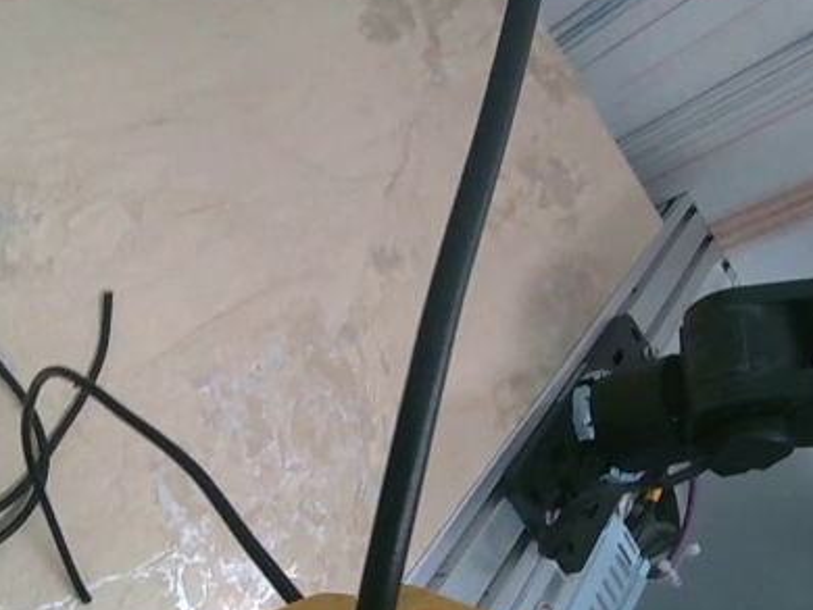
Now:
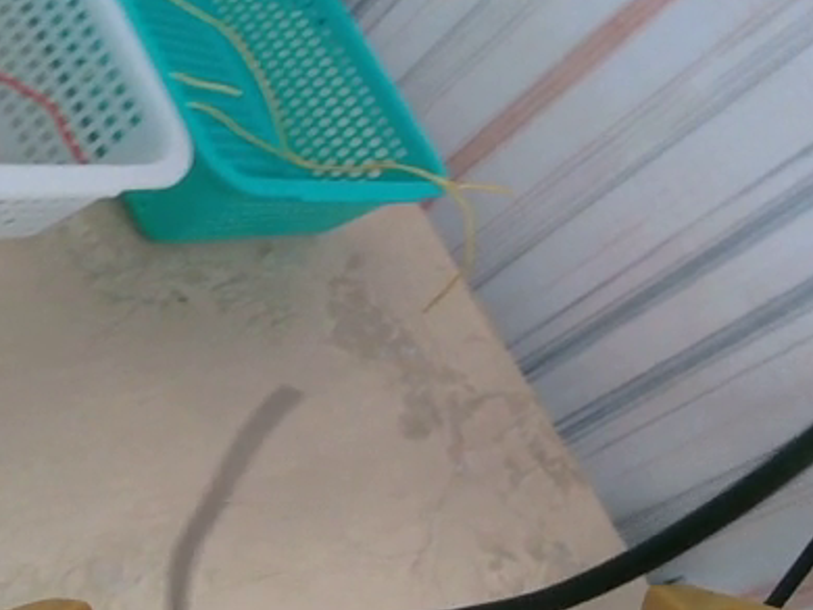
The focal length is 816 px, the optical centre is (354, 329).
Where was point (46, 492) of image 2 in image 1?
out of view
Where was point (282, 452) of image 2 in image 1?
[213, 60]
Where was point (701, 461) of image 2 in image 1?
[719, 57]
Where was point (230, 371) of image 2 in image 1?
out of view
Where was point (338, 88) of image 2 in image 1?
out of view
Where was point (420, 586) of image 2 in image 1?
[397, 211]
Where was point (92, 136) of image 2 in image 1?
out of view
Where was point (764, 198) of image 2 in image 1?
out of view
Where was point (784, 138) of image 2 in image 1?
out of view
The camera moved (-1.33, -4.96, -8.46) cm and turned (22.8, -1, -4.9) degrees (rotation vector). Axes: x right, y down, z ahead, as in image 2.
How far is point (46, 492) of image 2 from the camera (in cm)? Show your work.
In image 1: out of view, so can't triangulate
Depth by eye: about 39.1 cm
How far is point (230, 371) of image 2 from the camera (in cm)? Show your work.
In image 1: out of view, so can't triangulate
Depth by eye: about 51.9 cm
